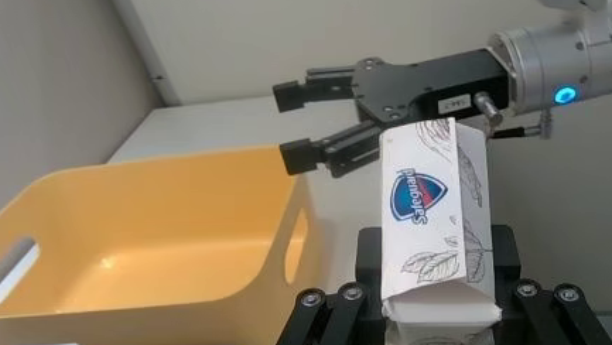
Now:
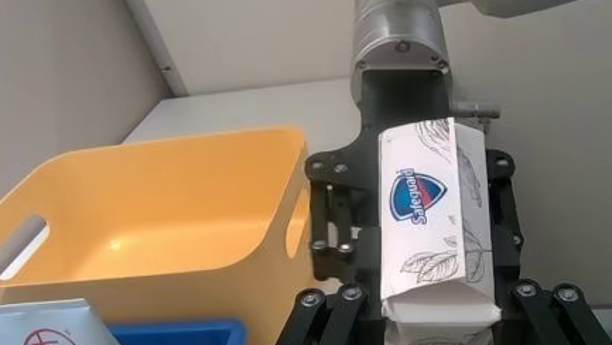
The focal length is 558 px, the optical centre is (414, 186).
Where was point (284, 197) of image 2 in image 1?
[284, 219]
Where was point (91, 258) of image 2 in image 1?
[83, 277]
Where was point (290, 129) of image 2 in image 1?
hidden
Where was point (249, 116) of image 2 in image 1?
[244, 127]
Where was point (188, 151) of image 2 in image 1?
[183, 171]
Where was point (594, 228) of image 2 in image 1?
[593, 236]
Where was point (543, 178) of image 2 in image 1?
[542, 187]
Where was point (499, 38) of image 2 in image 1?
hidden
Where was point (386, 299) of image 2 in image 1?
moved
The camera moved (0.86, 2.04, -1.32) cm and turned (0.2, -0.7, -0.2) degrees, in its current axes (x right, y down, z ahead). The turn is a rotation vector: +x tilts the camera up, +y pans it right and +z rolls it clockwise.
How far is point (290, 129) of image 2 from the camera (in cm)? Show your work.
Match in image 1: hidden, so can't triangulate
Depth ≈ 50.1 cm
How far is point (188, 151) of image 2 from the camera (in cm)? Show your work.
Match in image 1: (183, 171)
Lens distortion: small
Without the rotation = (183, 171) rotated by (-0.2, 0.7, 0.2) degrees = (191, 172)
Parallax in y = 172 - 151 = 21 px
Pixels from centre = 172 - 186 = -14 px
Depth = (focal length × move down - pixels from centre × move ahead) / parallax = (558 × 2.04 - (-14) × (-1.32)) / 21 = (1138.32 - 18.48) / 21 = 1119.84 / 21 = 53.3 cm
